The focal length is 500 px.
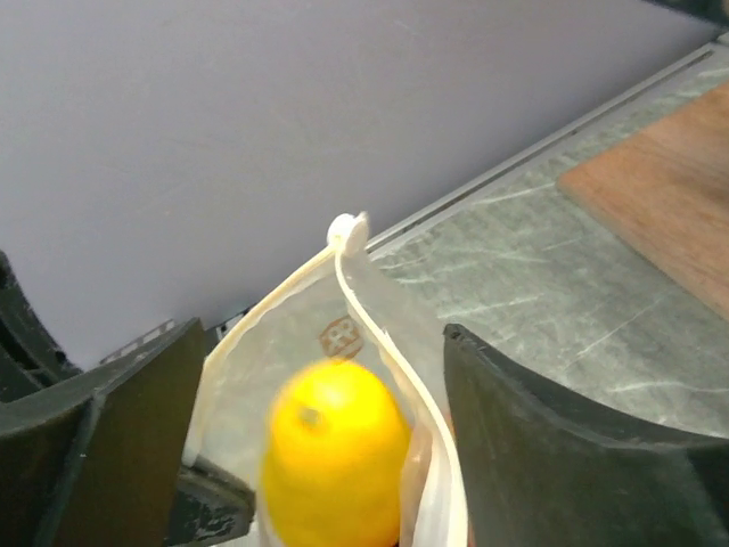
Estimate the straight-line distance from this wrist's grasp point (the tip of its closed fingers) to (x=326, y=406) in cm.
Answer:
3.0

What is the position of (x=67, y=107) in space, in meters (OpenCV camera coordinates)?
(-0.226, -0.126, 0.363)

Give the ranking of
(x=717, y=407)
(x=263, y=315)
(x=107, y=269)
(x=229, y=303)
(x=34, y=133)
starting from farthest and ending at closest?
(x=229, y=303), (x=107, y=269), (x=34, y=133), (x=717, y=407), (x=263, y=315)

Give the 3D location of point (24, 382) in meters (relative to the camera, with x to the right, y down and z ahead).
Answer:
(-0.095, 0.030, 0.133)

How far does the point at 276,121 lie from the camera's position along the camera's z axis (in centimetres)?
43.8

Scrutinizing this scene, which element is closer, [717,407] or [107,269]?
[717,407]

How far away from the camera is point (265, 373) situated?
0.621 ft

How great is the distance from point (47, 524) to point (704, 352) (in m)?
0.40

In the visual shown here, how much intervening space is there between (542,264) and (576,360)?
0.10 metres

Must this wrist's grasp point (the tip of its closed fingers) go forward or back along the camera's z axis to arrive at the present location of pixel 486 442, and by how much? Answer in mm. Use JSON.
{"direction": "back", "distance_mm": 43}

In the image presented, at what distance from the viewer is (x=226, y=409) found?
0.18 m

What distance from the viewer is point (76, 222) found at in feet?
1.38

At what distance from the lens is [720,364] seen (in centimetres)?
34.6

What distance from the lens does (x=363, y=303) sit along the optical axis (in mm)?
173

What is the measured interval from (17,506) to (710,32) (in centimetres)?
74.8

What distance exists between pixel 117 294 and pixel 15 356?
375 millimetres

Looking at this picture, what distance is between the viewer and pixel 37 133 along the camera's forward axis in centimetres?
36.5

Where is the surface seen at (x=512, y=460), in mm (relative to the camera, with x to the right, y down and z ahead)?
(26, 34, 90)

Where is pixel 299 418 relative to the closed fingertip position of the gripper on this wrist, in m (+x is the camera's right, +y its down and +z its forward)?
(-0.009, 0.031, 0.016)

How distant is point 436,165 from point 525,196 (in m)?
0.10

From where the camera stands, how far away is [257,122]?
43.2cm

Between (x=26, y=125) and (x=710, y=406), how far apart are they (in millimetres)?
522

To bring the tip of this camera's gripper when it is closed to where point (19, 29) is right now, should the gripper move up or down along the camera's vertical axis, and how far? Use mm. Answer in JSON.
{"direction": "up", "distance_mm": 184}

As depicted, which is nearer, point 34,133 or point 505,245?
point 34,133

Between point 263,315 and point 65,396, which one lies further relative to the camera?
point 263,315

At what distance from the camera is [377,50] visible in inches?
17.15

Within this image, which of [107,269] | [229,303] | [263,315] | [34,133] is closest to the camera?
[263,315]
